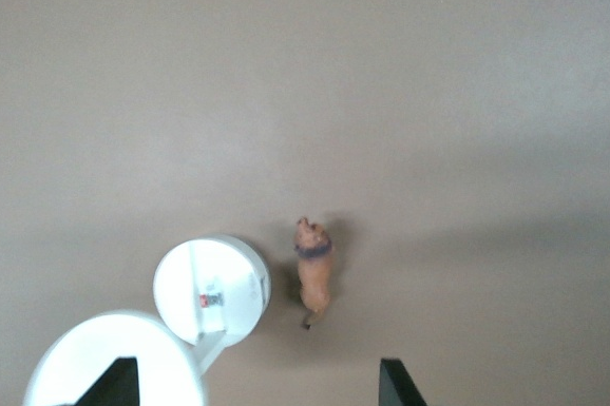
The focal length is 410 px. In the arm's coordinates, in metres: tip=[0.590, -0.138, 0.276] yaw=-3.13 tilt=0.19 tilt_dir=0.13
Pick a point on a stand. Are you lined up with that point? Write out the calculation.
Stand: pixel (212, 292)
Where the gripper would land: (318, 269)
Gap right in the image ~ -0.112 m
Gap up in the image ~ -0.032 m
Image right, in the arm's axes = (cos(yaw), sin(yaw)) = (cos(-3.13), sin(-3.13)) = (-1.000, -0.012)
Image up, in the arm's axes = (-sin(yaw), cos(yaw)) = (0.012, -1.000)
Move = gap right * image right + gap up * image up = -0.112 * (-1.000, -0.012) + (-0.032) * (0.012, -1.000) = (0.112, 0.033) m
Goal = tip + move = (0.590, -0.138) + (0.112, 0.033) = (0.702, -0.105) m
Distance to move = sqrt(0.112**2 + 0.033**2) = 0.117 m
Lined up (within 0.02 m)? 0.117 >= 0.02, so no
